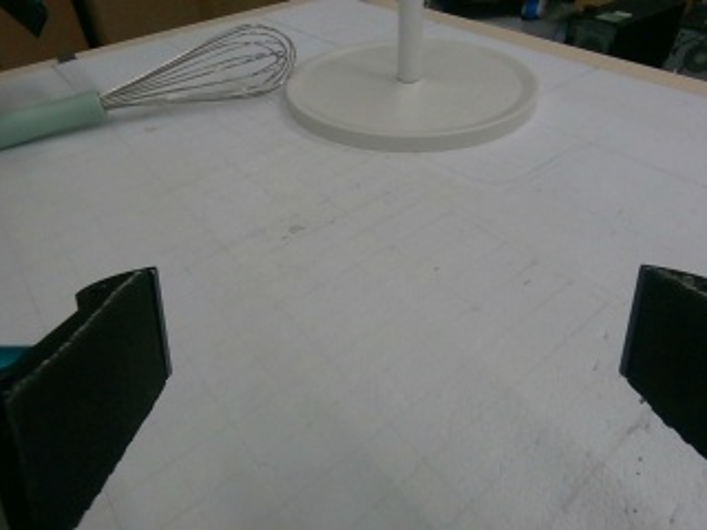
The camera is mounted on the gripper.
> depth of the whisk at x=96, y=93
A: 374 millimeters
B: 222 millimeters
A
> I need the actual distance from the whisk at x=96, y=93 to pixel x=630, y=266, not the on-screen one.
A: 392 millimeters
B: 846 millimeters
A
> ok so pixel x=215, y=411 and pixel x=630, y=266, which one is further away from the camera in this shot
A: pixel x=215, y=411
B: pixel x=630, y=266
B
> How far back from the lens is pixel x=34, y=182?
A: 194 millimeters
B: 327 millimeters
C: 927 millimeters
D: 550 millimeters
B
